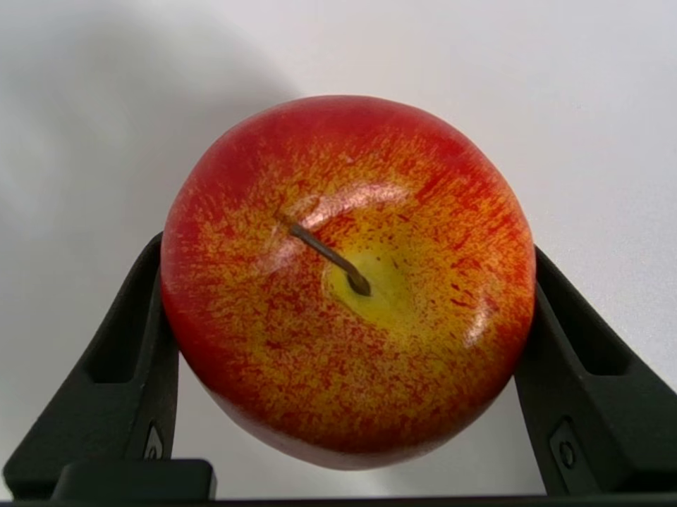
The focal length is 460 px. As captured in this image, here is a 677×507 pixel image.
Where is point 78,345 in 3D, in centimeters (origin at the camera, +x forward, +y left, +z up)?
(17.1, 10.2, -3.6)

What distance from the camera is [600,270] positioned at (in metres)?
0.17

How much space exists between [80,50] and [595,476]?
0.21 metres

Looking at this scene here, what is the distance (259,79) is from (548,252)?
0.13m

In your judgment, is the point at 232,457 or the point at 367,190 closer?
the point at 367,190

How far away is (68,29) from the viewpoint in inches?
6.90

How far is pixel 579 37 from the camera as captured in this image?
0.571ft

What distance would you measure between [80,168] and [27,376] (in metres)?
0.09

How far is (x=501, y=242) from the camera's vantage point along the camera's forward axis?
3.34 inches

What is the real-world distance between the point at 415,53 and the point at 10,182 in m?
0.17

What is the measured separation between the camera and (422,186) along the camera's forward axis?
0.278 feet

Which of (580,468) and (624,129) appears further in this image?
(624,129)

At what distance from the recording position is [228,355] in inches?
3.09

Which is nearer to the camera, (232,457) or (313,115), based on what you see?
(313,115)

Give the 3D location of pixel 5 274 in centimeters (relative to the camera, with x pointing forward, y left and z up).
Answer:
(17.2, 13.3, -0.9)

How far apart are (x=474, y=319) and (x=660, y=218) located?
0.13m

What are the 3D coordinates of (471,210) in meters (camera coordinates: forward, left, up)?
(0.085, -0.024, 0.008)

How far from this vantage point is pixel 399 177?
0.278 ft

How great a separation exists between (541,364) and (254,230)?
0.197 ft

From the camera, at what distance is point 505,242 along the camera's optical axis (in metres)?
0.09

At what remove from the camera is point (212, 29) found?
0.17 m
